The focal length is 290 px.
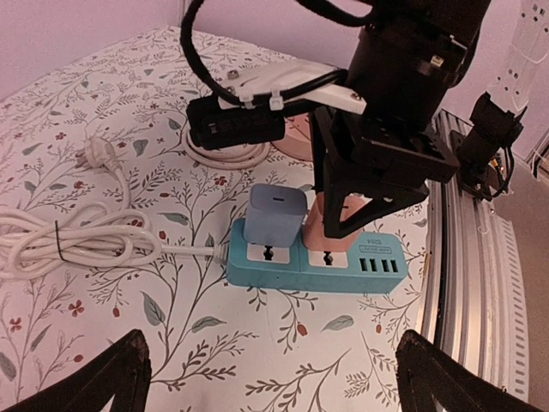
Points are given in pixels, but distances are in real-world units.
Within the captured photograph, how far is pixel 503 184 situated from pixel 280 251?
17.10 inches

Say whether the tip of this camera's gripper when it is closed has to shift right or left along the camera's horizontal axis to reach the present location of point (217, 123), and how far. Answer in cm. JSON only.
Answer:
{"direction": "left", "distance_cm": 2.9}

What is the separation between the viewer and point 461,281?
275mm

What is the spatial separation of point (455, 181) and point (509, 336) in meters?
0.255

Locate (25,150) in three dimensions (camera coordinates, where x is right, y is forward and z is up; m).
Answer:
(-0.325, 0.287, 0.067)

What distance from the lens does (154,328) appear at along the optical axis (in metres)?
0.197

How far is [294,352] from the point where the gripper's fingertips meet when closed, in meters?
0.130

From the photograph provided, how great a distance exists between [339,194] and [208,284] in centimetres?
13.5

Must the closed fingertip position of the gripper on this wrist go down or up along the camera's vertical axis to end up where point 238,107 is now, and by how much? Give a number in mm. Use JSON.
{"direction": "up", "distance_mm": 101}

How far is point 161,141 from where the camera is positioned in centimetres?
34.0

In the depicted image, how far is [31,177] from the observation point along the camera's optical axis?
0.263 metres

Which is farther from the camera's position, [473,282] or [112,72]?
[112,72]

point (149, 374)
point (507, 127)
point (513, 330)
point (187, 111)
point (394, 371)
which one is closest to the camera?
point (149, 374)

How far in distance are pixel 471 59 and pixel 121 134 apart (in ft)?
1.223

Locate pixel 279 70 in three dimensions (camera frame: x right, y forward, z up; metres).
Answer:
(0.004, 0.143, 0.068)

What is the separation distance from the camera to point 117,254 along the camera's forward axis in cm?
23.1

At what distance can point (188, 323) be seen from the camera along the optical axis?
206 mm

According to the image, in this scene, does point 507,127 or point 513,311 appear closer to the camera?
point 513,311

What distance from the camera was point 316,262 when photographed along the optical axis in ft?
0.752

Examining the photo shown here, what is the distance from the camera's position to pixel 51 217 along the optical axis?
237 millimetres

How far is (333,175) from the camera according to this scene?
14.9 centimetres

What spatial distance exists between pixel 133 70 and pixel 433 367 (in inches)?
22.67

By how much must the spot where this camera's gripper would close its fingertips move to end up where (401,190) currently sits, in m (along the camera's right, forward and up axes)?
(0.072, 0.059, 0.058)

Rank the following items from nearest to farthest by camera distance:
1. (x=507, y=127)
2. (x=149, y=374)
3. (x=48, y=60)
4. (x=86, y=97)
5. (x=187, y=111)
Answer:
(x=149, y=374) → (x=187, y=111) → (x=507, y=127) → (x=86, y=97) → (x=48, y=60)

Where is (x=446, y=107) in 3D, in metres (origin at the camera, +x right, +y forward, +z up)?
(0.430, 0.607, 0.231)

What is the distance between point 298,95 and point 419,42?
0.212ft

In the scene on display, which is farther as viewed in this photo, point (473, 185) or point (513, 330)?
point (473, 185)
